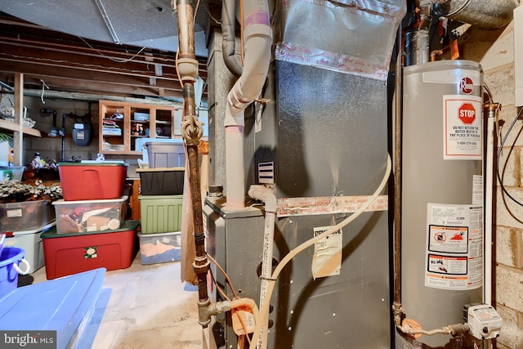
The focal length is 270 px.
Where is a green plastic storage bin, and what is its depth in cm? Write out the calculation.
Location: (160, 213)
Edges: (140, 217), (181, 210)
Size in the image = sqrt((181 - 140)**2 + (217 - 210)**2) = 42 px
Actual size ~ 41.8 cm
Distance from the camera = focal length * actual size / size in the image = 270 * 41.8 / 42 = 268.7 cm
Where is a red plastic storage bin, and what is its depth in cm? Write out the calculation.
Location: (89, 250)
Edges: (44, 257), (136, 243)
Size in the image = sqrt((136 - 44)**2 + (257 - 243)**2) = 93 px
Actual size ~ 84.6 cm
Distance from the camera = focal length * actual size / size in the image = 270 * 84.6 / 93 = 245.6 cm
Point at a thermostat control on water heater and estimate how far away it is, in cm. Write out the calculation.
Location: (483, 320)
Edges: (466, 306), (498, 335)
Size in the image = sqrt((498 - 466)**2 + (335 - 306)**2) = 43 px
Actual size ~ 17.5 cm
Distance from the camera = focal length * actual size / size in the image = 270 * 17.5 / 43 = 109.9 cm
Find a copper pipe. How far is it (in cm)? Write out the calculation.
Location: (397, 182)
Edges: (397, 324), (400, 25)
Size in the image = sqrt((400 - 397)**2 + (324 - 25)**2) = 299 px
Actual size ~ 134.2 cm
Distance from the camera = focal length * actual size / size in the image = 270 * 134.2 / 299 = 121.2 cm
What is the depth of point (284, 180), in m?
1.08
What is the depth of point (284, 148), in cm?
107.6
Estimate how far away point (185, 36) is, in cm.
96.2
